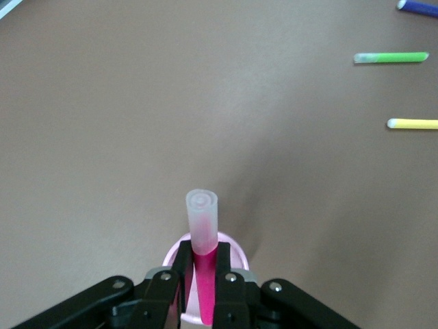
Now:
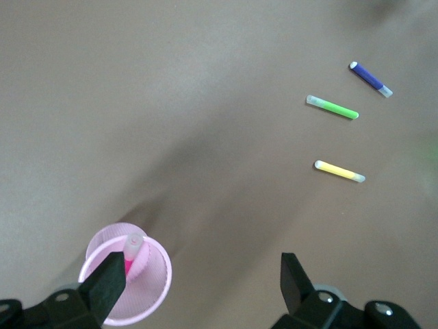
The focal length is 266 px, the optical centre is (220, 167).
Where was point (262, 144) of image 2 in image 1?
[317, 119]
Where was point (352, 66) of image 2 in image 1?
[400, 6]
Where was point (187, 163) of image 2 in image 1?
[243, 159]
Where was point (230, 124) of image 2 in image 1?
[277, 109]
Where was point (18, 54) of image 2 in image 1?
[82, 107]
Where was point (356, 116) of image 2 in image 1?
[425, 56]
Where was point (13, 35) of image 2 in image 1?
[76, 94]
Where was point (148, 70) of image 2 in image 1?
[184, 85]
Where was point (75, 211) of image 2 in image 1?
[153, 227]
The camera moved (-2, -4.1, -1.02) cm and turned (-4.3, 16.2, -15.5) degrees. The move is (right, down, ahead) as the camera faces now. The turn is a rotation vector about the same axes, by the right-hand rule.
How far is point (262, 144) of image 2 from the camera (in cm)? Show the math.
Same point in image 1: (317, 119)
Lens distortion: small
Corrected for the turn = (317, 119) rotated by (4.3, -16.2, 15.5) degrees = (251, 119)
Parallax in y = 119 - 144 = -25 px
Pixels from centre = 119 - 167 = -48 px
Depth = (focal length * move down - pixels from centre * move ahead) / parallax = (266 * (-4.1) - (-48) * (-1.02)) / (-25) = (-1090.6 - 48.96) / (-25) = -1139.56 / (-25) = 45.6 cm
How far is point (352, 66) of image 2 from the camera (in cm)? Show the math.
Same point in image 1: (400, 6)
Lens distortion: small
Corrected for the turn = (400, 6) rotated by (4.3, -16.2, 15.5) degrees = (344, 44)
Parallax in y = 44 - 66 = -22 px
Pixels from centre = 44 - 167 = -123 px
Depth = (focal length * move down - pixels from centre * move ahead) / parallax = (266 * (-4.1) - (-123) * (-1.02)) / (-22) = (-1090.6 - 125.46) / (-22) = -1216.06 / (-22) = 55.3 cm
